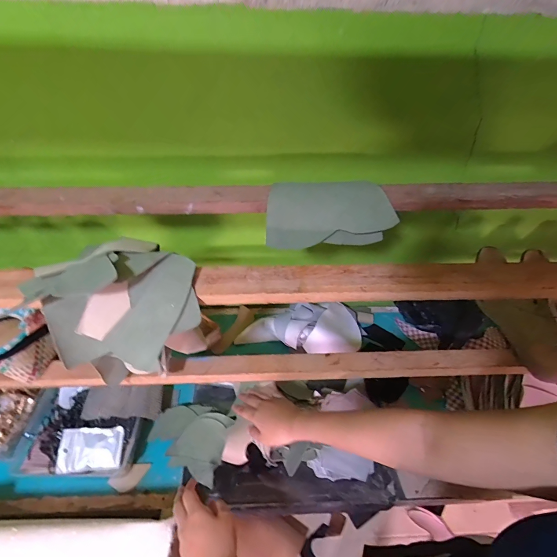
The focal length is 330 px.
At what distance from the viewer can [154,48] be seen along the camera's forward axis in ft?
1.660

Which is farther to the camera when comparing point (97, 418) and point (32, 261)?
point (32, 261)

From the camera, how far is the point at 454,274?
383mm

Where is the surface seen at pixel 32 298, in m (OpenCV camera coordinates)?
(-0.246, 0.020, 0.335)

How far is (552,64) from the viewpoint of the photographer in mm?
519

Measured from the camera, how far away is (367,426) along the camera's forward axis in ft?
1.408

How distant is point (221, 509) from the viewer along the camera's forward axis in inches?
16.80

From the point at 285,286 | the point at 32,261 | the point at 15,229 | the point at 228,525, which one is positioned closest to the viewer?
the point at 285,286

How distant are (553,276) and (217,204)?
0.414 m

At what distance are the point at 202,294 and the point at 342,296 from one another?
0.496 feet

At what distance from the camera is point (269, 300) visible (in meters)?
0.368

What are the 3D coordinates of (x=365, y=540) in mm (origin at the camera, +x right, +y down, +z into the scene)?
(282, 847, 1082)

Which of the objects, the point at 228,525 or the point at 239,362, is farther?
the point at 239,362

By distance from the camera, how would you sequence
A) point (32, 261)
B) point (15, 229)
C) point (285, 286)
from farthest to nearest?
1. point (32, 261)
2. point (15, 229)
3. point (285, 286)

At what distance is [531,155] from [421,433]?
1.928ft

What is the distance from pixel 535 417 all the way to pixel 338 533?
3.501 ft

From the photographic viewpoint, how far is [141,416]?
2.068 ft

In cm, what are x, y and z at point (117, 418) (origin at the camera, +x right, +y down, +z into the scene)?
(-30.1, 26.1, 62.5)

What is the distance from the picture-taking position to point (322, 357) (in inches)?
20.51

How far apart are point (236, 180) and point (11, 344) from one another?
1.396 feet

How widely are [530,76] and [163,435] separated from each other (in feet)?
2.953

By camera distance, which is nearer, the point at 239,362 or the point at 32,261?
the point at 239,362

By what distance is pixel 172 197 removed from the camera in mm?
458
